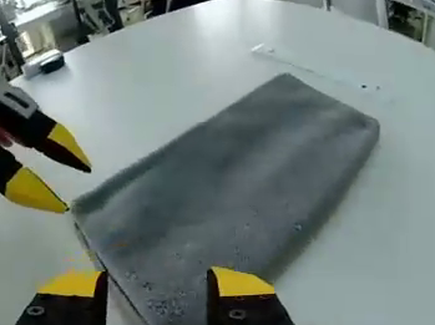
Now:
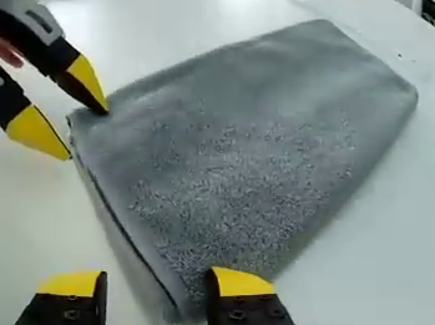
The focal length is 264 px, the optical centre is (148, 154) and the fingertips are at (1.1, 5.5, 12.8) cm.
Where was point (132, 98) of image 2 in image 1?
[121, 188]
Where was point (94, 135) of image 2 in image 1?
[91, 220]
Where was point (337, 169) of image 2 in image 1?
[295, 222]
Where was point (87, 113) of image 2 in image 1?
[85, 204]
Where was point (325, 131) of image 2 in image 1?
[286, 190]
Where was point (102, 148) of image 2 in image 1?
[100, 231]
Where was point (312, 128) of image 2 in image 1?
[275, 190]
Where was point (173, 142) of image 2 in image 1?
[155, 220]
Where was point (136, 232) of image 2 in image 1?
[132, 292]
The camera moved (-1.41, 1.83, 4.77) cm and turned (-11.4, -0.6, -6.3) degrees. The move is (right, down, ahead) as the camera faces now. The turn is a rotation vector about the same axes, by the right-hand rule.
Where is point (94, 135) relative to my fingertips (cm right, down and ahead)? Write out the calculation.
Match in image 1: (91, 220)
Lens distortion: too large to triangulate
Estimated depth ≈ 18.7 cm
Right of the camera = (x - centre x) * depth / focal length = (94 - 148) * 18.7 / 264 = -3.8 cm
Down from the camera = (y - centre y) * depth / focal length = (135 - 154) * 18.7 / 264 = -1.3 cm
Offset = (right, down, depth) - fingertips = (-3.8, -1.3, 18.7) - (1.1, 5.5, 12.8) = (-4.9, -6.8, 5.9) cm
Is that point where the fingertips would close? no
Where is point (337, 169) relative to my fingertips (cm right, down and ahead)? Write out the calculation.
Match in image 1: (295, 222)
Lens distortion: too large to triangulate
Estimated depth ≈ 14.3 cm
Right of the camera ≈ 12.6 cm
Down from the camera ≈ 1.1 cm
Offset = (right, down, depth) - fingertips = (12.6, 1.1, 14.3) - (1.1, 5.5, 12.8) = (11.5, -4.4, 1.5) cm
Is that point where the fingertips would close? no
